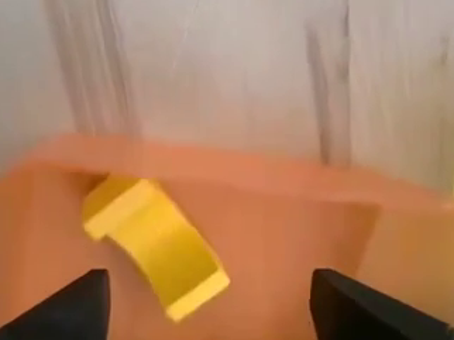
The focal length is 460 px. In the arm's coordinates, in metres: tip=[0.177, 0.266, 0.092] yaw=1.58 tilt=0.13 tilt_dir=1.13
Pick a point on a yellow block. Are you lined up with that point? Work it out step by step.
Yellow block: pixel (152, 247)
Going straight down, the gripper lands at: (176, 177)
Offset right in the picture ≈ -0.009 m
Offset up in the picture ≈ -0.027 m
Picture right, in the arm's axes = (cos(yaw), sin(yaw)) = (cos(1.58), sin(1.58)) = (-0.009, 1.000)
Picture up, in the arm's axes = (-sin(yaw), cos(yaw)) = (-1.000, -0.009)
Move = offset right · picture right + offset up · picture up = -0.009 · (-0.009, 1.000) + (-0.027) · (-1.000, -0.009) = (0.027, -0.009) m
New position = tip + move = (0.177, 0.266) + (0.027, -0.009) = (0.204, 0.257) m
Distance to move = √(0.027² + (-0.009)²) = 0.028 m
Lined up (within 0.02 m)? 0.028 ≥ 0.02, so no
